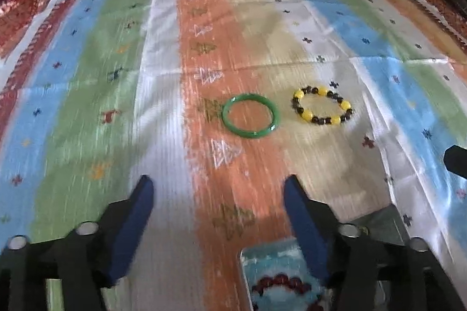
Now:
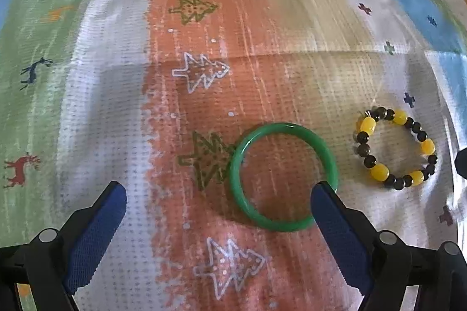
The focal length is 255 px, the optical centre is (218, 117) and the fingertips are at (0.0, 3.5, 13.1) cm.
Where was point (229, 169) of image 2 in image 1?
[222, 113]
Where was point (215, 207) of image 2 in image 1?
[215, 127]
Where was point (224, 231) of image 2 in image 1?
[219, 137]
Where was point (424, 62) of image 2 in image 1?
[348, 64]
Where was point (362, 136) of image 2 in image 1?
[295, 99]
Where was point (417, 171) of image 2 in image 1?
[336, 116]
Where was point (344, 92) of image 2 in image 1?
[285, 81]
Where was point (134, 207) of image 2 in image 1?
[175, 126]
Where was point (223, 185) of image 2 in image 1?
[219, 119]
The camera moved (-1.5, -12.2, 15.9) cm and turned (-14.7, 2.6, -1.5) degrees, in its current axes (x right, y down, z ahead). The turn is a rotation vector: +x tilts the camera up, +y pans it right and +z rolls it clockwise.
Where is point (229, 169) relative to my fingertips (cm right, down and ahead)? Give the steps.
Same point in image 1: (222, 113)
Lens distortion: small
With the camera's turn undone = (222, 113) rotated by (14.7, -2.6, 1.5) degrees = (211, 46)
Shift in y = 46 - 169 = -123 px
Pixels from centre = 46 - 117 = -71 px
Depth = (focal length · move down - pixels from centre · move ahead) / shift = (255 · (-12.2) - (-71) · 15.9) / (-123) = (-3111 - (-1128.9)) / (-123) = -1982.1 / (-123) = 16.1 cm
Right of the camera = (x - centre x) · depth / focal length = (229 - 218) · 16.1 / 255 = 0.7 cm
Down from the camera = (y - centre y) · depth / focal length = (169 - 117) · 16.1 / 255 = 3.3 cm
From the fingertips = (right, down, depth) - fingertips = (0.7, 3.3, 16.1) - (0.0, 3.5, 13.1) = (0.7, -0.2, 3.0) cm
Between the fingers? no
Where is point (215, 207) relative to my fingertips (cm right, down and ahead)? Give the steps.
Same point in image 1: (215, 127)
Lens distortion: small
With the camera's turn undone = (215, 127) rotated by (14.7, -2.6, 1.5) degrees = (204, 60)
Shift in y = 60 - 207 = -147 px
Pixels from centre = 60 - 117 = -57 px
Depth = (focal length · move down - pixels from centre · move ahead) / shift = (255 · (-12.2) - (-57) · 15.9) / (-147) = (-3111 - (-906.3)) / (-147) = -2204.7 / (-147) = 15.0 cm
Right of the camera ≈ -0.2 cm
Down from the camera ≈ 5.6 cm
From the fingertips = (right, down, depth) - fingertips = (-0.2, 5.6, 15.0) - (0.0, 3.5, 13.1) = (-0.2, 2.1, 1.9) cm
Between the fingers? no
